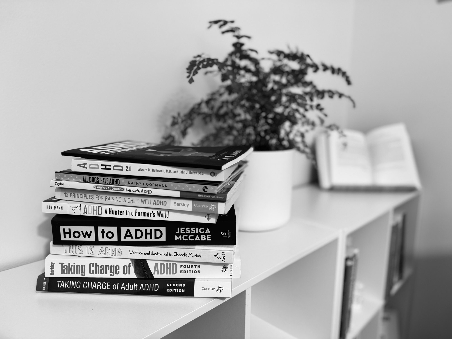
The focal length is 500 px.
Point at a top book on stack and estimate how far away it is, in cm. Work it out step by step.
Location: (159, 160)
Opposite edges: (61, 153), (246, 156)
Apparent size = √((246 − 61)² + (156 − 153)²) = 185 px
Real size ≈ 21.7 cm
Depth = focal length × real size / apparent size = 500 × 21.7 / 185 = 58.6 cm
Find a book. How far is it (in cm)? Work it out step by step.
Location: (136, 267)
Opposite edges: (45, 266), (239, 270)
Apparent size = √((239 − 45)² + (270 − 266)²) = 194 px
Real size ≈ 23.0 cm
Depth = focal length × real size / apparent size = 500 × 23.0 / 194 = 59.3 cm
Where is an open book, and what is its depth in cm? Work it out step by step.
Location: (367, 159)
Opposite edges: (317, 158), (415, 162)
Apparent size = √((415 − 317)² + (162 − 158)²) = 98 px
Real size ≈ 21.6 cm
Depth = focal length × real size / apparent size = 500 × 21.6 / 98 = 110.2 cm
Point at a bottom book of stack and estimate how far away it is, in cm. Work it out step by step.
Location: (137, 275)
Opposite edges: (39, 275), (238, 275)
Apparent size = 238 − 39 = 199 px
Real size ≈ 23.6 cm
Depth = focal length × real size / apparent size = 500 × 23.6 / 199 = 59.3 cm
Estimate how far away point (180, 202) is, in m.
0.583
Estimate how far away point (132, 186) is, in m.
0.587
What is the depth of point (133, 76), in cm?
75.7
